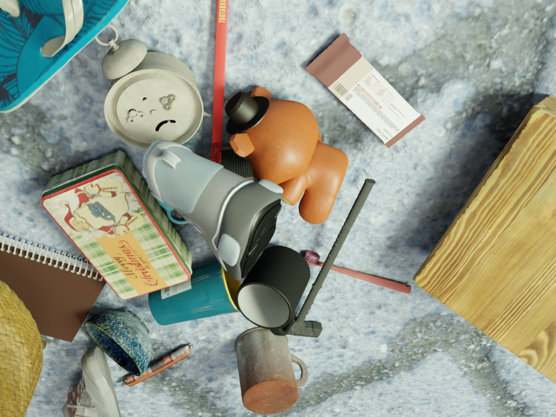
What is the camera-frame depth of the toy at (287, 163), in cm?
60.9
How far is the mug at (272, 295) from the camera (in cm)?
74.1
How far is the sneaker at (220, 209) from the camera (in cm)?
63.7
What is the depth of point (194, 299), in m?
0.727
